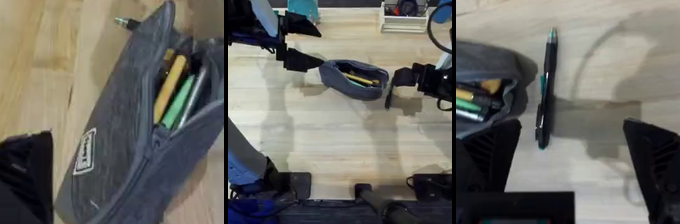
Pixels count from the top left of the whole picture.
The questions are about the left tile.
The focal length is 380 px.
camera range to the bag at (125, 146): 26.7 cm.
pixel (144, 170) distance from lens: 26.1 cm.
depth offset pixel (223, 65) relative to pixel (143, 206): 8.7 cm.
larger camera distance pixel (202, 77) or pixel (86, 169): Pixel (202, 77).
